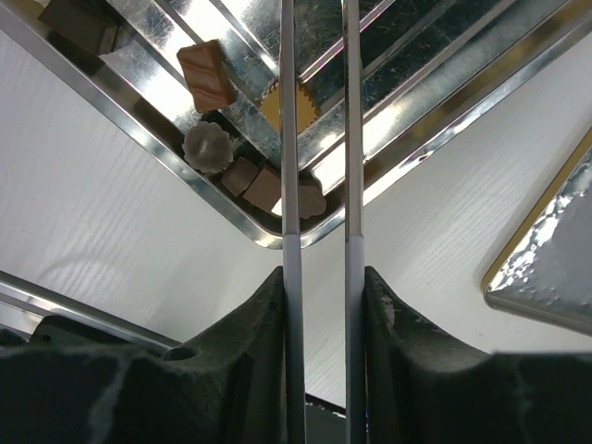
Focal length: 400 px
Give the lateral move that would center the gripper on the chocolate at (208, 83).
Left: 6.3 centimeters
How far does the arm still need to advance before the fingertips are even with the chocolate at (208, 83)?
About 11.2 centimeters
